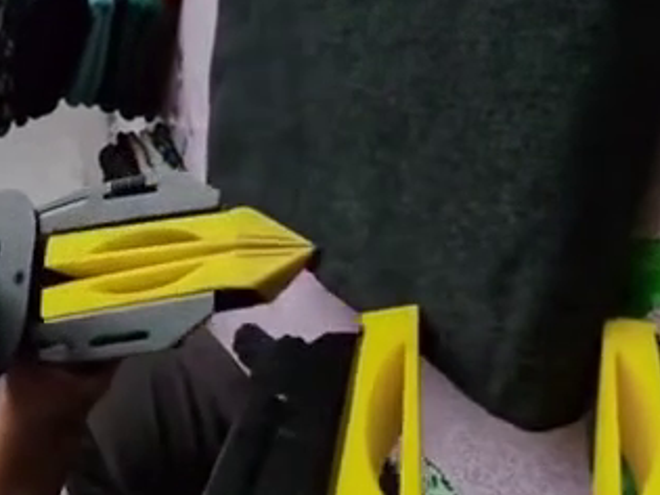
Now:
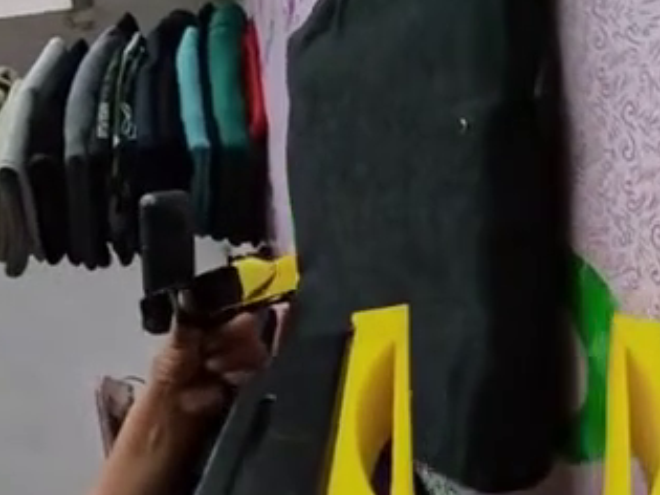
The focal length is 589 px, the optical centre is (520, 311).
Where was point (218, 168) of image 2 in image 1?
[120, 30]
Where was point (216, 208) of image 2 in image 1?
[110, 76]
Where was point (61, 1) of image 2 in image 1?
out of view
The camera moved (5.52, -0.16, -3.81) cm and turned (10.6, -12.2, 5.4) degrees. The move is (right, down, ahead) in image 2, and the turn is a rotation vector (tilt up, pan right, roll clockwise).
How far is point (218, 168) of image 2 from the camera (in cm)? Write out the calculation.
Match in image 1: (120, 30)
Lens distortion: too large to triangulate
Depth ~ 100.8 cm
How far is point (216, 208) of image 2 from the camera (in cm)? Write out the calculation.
Match in image 1: (110, 76)
Lens distortion: too large to triangulate
Depth ~ 109.4 cm
